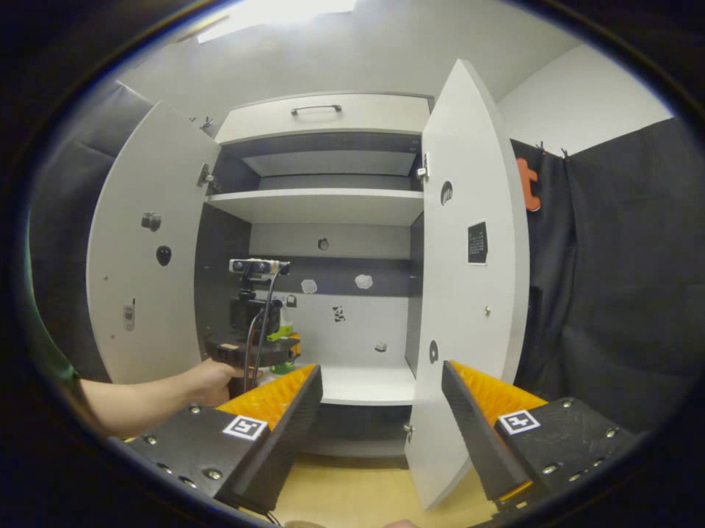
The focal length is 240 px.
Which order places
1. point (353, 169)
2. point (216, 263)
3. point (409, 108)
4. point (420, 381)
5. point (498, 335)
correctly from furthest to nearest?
point (353, 169), point (216, 263), point (409, 108), point (420, 381), point (498, 335)

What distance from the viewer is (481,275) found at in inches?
7.00

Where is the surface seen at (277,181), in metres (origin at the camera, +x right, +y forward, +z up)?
(-0.236, 0.666, 0.289)

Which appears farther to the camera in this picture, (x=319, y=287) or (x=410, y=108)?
(x=319, y=287)

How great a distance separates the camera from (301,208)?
0.500m

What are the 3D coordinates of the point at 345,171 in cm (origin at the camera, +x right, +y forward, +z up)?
(-2.5, 62.7, 30.1)

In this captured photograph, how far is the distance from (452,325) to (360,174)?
56.8 centimetres

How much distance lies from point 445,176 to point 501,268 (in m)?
0.187

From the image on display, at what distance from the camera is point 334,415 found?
57.9cm

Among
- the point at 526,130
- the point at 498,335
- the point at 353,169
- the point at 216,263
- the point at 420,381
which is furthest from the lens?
the point at 526,130

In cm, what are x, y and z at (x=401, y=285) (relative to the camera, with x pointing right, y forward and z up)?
(12.7, 60.1, -6.4)

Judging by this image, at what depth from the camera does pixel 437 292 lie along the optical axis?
295mm

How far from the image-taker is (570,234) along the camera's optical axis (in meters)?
0.659

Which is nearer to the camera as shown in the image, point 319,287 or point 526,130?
point 319,287

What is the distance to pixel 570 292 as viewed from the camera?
25.14 inches

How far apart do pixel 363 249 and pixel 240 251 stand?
34.1cm

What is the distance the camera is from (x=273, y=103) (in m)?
0.431

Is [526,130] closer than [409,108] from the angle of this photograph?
No

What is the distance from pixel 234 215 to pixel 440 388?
1.996 feet

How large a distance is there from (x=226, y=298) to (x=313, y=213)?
329mm

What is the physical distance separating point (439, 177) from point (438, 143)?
6.8 cm

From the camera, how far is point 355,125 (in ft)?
1.352

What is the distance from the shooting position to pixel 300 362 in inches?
22.58
